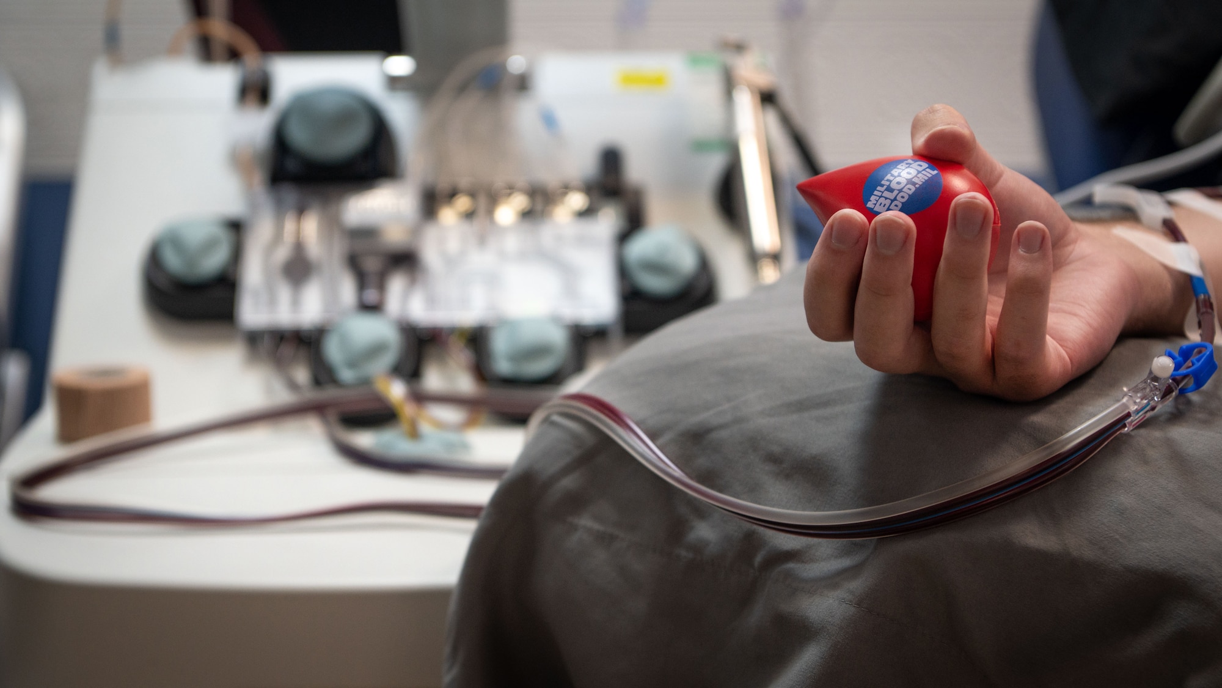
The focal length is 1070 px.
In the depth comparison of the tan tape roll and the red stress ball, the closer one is the red stress ball.
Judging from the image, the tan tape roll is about 7.7cm long.
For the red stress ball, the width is 6.4cm.
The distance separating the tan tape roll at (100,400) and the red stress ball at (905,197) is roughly 70.0cm.
